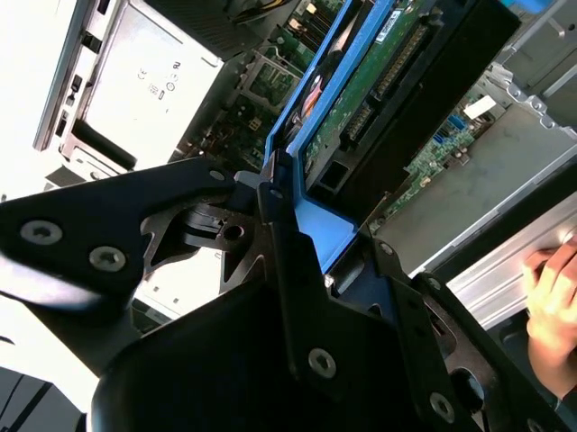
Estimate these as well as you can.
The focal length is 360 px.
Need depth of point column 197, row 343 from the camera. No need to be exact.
roughly 7 cm
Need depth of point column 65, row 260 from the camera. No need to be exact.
roughly 7 cm
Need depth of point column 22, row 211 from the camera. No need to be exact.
roughly 7 cm
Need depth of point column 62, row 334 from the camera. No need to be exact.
roughly 6 cm
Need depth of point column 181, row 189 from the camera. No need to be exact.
roughly 10 cm
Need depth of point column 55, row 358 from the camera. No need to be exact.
roughly 6 cm
